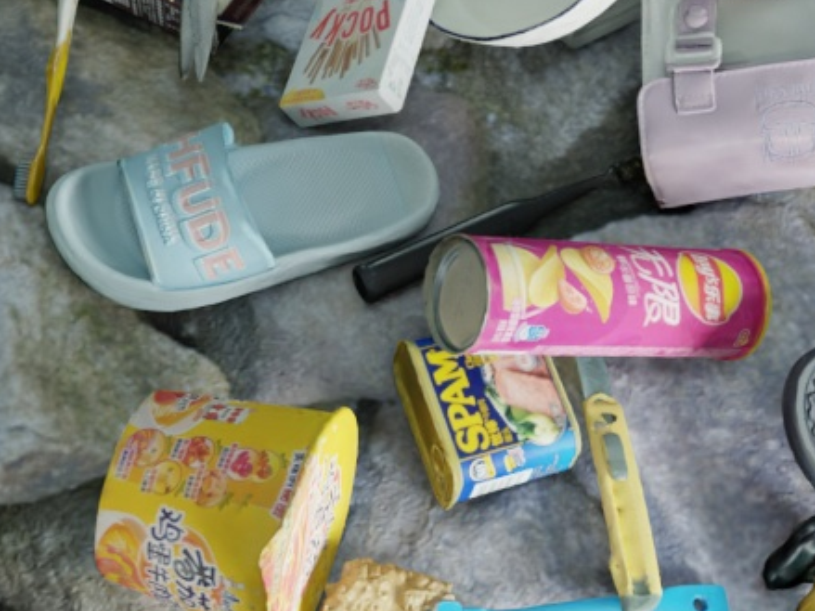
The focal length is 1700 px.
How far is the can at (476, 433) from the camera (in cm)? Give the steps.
Opposite edges: (417, 338), (469, 499)
Physical size parallel to the image plane ≈ 10.2 cm
Apparent size = √((469 − 417)² + (499 − 338)²) = 169 px
Distance from the camera = focal length × physical size ÷ apparent size = 1700 × 10.2 ÷ 169 = 102.6 cm
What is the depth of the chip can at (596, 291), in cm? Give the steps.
Opposite edges: (423, 291), (770, 304)
Physical size parallel to the image plane ≈ 20.6 cm
Apparent size = √((770 − 423)² + (304 − 291)²) = 347 px
Distance from the camera = focal length × physical size ÷ apparent size = 1700 × 20.6 ÷ 347 = 100.9 cm
